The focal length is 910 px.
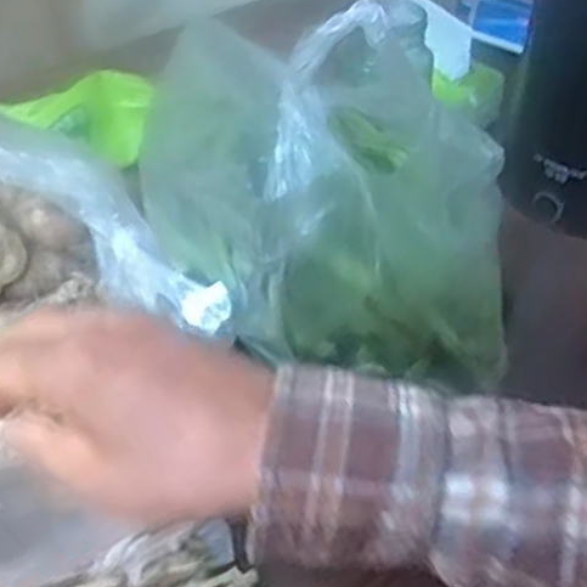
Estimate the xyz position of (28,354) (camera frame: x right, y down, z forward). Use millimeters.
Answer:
(-91, 20, 329)

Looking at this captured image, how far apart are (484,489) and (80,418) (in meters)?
0.138

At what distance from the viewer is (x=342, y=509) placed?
12.06 inches

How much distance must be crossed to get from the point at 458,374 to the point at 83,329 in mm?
174

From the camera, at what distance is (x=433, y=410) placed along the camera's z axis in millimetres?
321

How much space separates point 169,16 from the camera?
145.0cm

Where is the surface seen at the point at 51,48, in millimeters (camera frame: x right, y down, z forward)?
(-402, -410, 1516)

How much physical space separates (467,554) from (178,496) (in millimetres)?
100

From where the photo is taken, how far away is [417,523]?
1.024 feet

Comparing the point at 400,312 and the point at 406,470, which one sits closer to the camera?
the point at 406,470

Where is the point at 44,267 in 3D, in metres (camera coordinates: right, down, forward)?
(-0.145, -0.016, 0.546)

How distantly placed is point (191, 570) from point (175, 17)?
3.844 ft

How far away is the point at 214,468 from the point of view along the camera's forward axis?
31.2 cm

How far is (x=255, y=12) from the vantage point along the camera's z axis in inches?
47.33

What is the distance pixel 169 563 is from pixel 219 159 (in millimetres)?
187

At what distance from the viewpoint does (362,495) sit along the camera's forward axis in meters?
0.306

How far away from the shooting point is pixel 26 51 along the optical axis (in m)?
1.498

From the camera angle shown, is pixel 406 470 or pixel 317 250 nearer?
pixel 406 470

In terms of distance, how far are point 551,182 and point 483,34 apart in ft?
0.854

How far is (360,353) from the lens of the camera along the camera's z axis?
1.372ft
